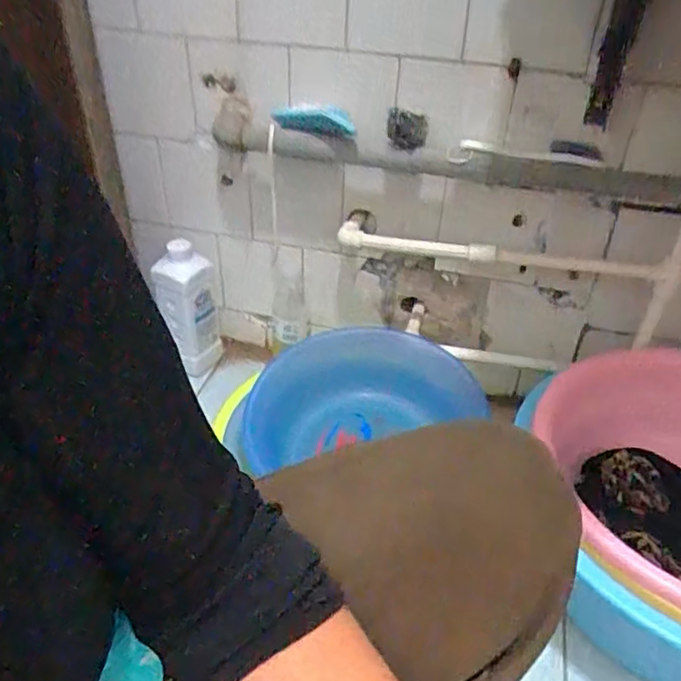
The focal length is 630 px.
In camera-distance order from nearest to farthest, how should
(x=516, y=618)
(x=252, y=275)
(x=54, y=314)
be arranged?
(x=54, y=314), (x=516, y=618), (x=252, y=275)

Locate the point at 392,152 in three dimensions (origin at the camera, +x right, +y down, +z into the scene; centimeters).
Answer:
(7.0, -25.1, 83.8)

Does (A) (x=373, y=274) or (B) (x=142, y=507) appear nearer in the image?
(B) (x=142, y=507)

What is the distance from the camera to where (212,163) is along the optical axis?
3.151 feet

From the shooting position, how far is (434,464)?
39.1 cm

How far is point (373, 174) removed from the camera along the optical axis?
0.90 metres

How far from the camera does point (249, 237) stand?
101.6 cm

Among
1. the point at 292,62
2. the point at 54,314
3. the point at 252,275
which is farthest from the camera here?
the point at 252,275

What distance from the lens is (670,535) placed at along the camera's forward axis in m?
0.73

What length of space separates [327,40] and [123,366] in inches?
26.32

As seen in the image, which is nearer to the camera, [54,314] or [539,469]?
[54,314]

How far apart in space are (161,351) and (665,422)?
779 millimetres

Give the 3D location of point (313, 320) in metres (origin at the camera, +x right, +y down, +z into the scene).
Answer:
(-0.046, -0.034, 1.072)

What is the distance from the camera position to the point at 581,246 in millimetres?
878

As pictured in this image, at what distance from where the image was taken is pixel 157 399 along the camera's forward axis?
30.4 cm

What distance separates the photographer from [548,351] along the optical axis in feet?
3.38

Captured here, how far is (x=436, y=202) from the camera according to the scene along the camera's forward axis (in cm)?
88.0

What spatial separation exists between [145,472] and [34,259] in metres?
0.11

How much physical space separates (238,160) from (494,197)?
1.226 feet

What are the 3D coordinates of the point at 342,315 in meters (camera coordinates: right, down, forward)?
(0.004, -0.042, 1.058)

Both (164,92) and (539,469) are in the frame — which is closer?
(539,469)

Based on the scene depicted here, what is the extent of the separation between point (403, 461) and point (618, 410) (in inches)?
23.06

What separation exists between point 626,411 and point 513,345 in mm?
224
